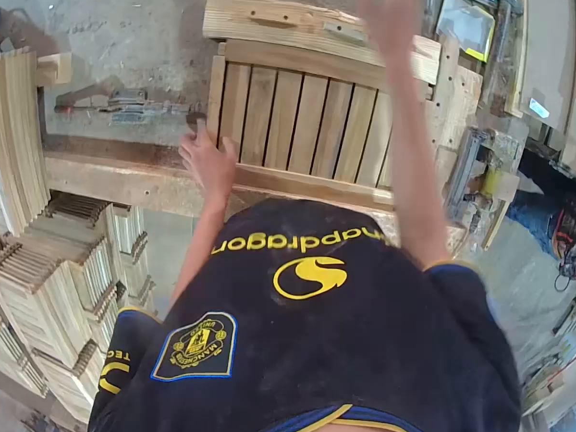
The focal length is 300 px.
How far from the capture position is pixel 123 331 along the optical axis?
10.73 inches

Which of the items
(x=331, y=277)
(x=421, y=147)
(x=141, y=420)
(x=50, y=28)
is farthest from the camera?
(x=50, y=28)

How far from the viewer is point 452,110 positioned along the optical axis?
0.546 m

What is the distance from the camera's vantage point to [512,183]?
585mm

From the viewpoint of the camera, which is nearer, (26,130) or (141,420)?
(141,420)

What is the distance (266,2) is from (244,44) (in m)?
0.097

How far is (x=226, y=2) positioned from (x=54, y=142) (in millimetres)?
583

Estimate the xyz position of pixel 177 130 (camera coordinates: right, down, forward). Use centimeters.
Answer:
(-24.5, -19.3, 61.0)

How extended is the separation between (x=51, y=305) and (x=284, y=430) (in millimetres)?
968

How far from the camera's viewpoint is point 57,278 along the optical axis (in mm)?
754

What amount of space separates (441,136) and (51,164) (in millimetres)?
960

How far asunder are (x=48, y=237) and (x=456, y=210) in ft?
4.379

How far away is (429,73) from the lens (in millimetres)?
510

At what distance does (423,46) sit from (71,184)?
0.899m

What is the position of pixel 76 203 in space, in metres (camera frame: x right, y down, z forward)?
(-0.923, -0.049, 1.056)

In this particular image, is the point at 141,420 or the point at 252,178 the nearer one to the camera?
the point at 141,420

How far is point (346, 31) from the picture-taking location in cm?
47.0

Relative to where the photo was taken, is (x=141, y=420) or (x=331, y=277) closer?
(x=141, y=420)

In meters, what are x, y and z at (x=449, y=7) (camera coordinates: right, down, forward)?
(0.376, -0.449, 0.459)

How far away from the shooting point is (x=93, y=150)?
613 mm

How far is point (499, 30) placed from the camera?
0.450 metres

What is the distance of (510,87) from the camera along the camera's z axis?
0.523 metres

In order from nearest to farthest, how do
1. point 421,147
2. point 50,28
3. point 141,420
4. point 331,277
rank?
point 141,420
point 331,277
point 421,147
point 50,28
